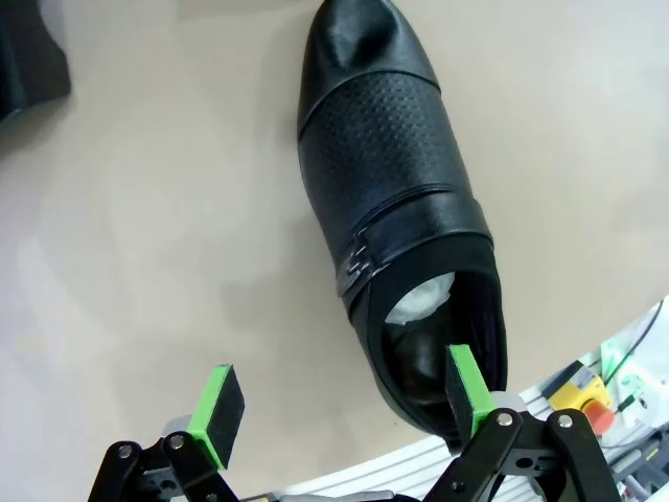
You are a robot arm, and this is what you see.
1. I'd like the distance from the camera to the spot at pixel x=332, y=372.
about 10.6 inches
2. Tell me how far it is between the spot at pixel x=132, y=373 and the spot at pixel x=283, y=31.
about 10.8 inches
3. Compute the depth of the spot at pixel x=283, y=31 in camera coordinates.
about 8.4 inches
4. Tell me the distance between the spot at pixel x=661, y=332 and the spot at pixel x=174, y=367.
about 24.0 inches
